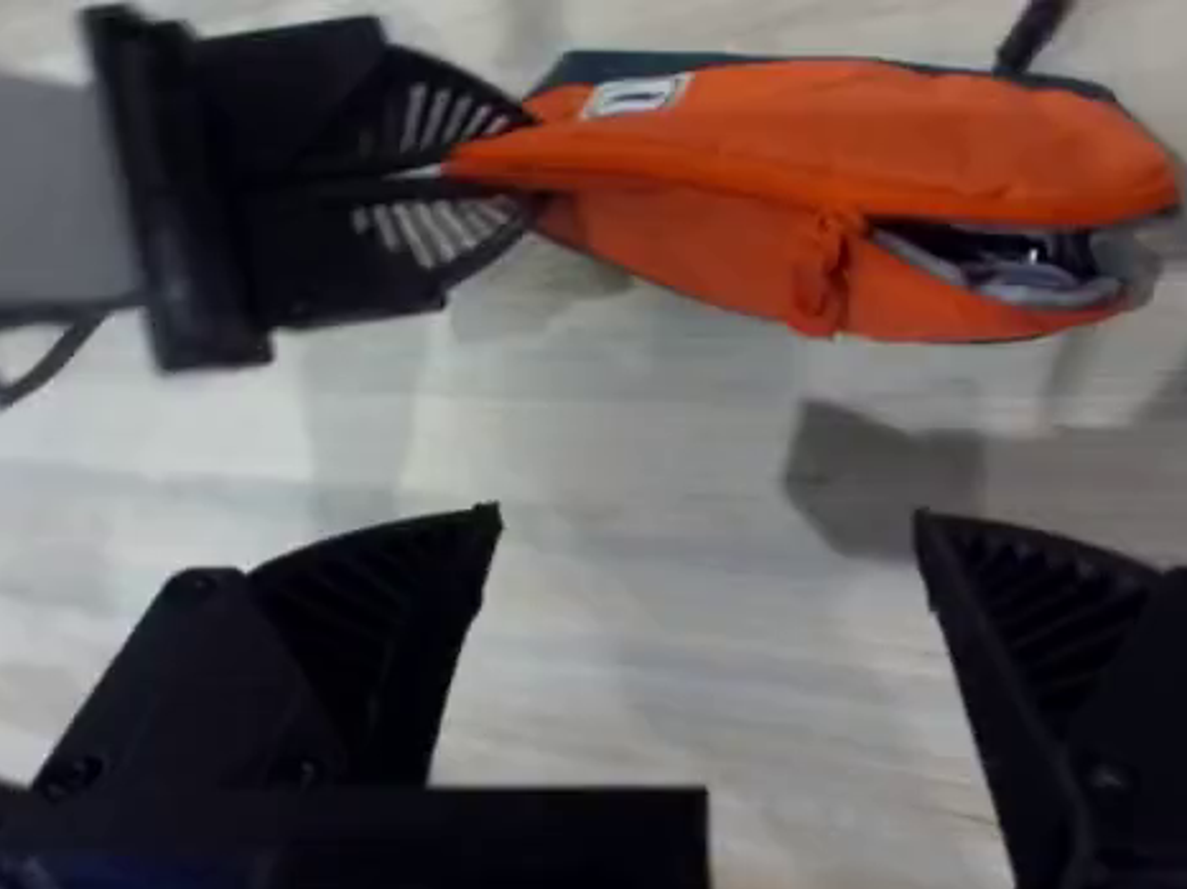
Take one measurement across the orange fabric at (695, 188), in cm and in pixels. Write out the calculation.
True size: about 20.3 cm
Opposite edges: (449, 172), (1140, 218)
Size in pixels = sqrt((1140 - 449)^2 + (218 - 172)^2) = 693 px
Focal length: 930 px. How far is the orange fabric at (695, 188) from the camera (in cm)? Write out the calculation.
Depth = focal length * true size / size in pixels = 930 * 20.3 / 693 = 27.2 cm
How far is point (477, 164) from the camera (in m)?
0.290
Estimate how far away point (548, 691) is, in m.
0.425
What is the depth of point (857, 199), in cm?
24.8
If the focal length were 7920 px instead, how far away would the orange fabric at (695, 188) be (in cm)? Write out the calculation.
Depth = focal length * true size / size in pixels = 7920 * 20.3 / 693 = 232.0 cm
